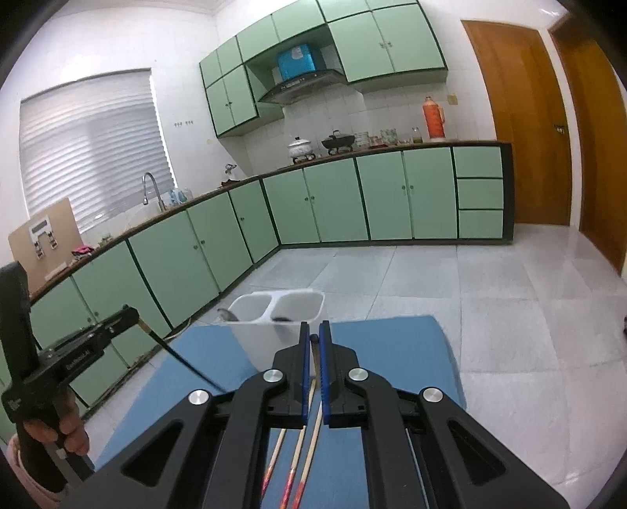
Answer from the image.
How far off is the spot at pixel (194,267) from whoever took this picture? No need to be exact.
Around 1.6 m.
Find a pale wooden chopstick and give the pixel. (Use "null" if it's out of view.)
(314,436)
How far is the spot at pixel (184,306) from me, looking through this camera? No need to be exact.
Around 1.5 m.
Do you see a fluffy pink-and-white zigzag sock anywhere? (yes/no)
No.
